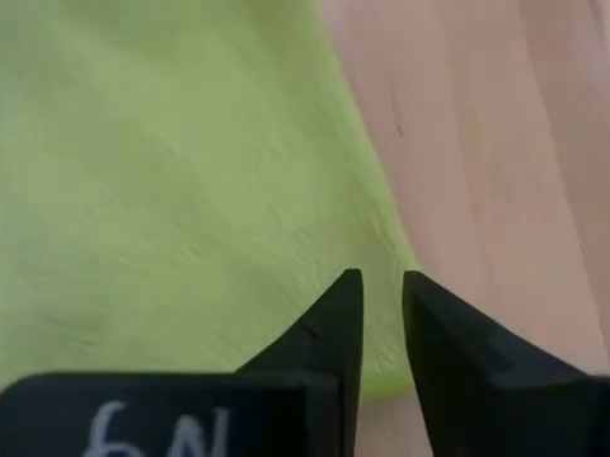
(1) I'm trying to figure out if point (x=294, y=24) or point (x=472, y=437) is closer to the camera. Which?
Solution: Point (x=472, y=437) is closer.
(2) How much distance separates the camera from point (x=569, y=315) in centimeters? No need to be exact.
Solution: Somewhere near 15 cm.
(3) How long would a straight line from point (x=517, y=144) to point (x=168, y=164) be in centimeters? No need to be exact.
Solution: Best guess: 15 cm.
